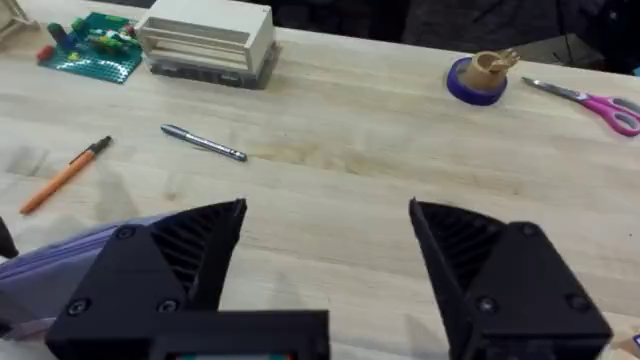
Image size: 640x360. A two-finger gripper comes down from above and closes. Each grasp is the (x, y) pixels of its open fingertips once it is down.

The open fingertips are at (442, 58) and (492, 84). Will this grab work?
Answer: No

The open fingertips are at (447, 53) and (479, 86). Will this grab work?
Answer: No

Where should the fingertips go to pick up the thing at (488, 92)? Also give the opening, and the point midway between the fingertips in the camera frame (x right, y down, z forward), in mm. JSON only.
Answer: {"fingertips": [[468, 48], [519, 74]], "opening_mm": 85, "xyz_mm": [255, -173, 553]}

